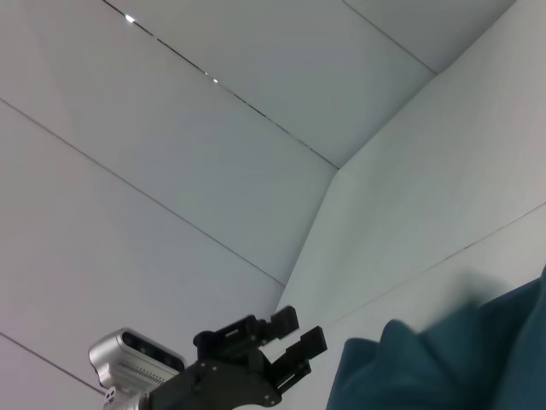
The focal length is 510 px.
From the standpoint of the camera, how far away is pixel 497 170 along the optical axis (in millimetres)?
610

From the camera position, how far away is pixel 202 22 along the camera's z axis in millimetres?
1181

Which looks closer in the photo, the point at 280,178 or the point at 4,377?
the point at 4,377

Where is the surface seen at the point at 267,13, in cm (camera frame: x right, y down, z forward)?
(-2.2, -41.5, 111.3)

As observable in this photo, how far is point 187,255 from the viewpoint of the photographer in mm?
1104

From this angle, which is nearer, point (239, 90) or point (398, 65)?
point (398, 65)

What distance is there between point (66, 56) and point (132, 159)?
281 mm

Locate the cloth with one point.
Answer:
[461, 359]

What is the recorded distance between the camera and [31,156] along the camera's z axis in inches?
41.47

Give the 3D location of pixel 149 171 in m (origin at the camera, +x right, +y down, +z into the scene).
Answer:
(-0.285, -0.080, 1.152)

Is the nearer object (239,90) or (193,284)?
(193,284)

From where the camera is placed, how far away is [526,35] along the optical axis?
78.7cm

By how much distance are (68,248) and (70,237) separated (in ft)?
0.071

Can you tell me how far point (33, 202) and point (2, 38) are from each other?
39.2 cm

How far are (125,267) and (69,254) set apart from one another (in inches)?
4.24

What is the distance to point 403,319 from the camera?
1.940ft

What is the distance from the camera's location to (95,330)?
96.2 cm

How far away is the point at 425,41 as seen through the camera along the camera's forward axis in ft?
3.441
